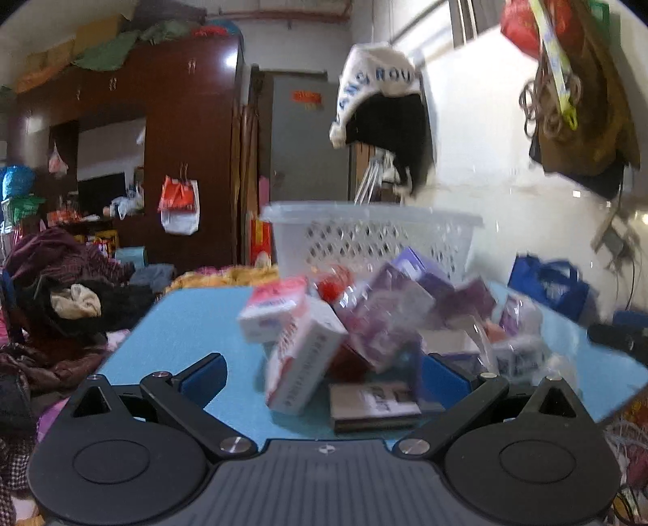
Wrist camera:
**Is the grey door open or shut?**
It looks shut.

**What distance separates the dark wardrobe at (x=182, y=142) from the camera?**
6.7 ft

**Which sits further from the lens, point (x=229, y=185) or the dark flat Kent box at (x=375, y=405)?**
Point (x=229, y=185)

**Taking the white lattice basket at (x=373, y=243) as the closer one, how much farther is point (x=254, y=266)?**
7.5 ft

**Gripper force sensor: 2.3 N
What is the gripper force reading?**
The gripper force sensor reads 2.3 N.

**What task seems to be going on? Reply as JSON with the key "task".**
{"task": "sorting small packaged items on a table, perhaps into a basket"}

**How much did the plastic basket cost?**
Can't tell from the photo.

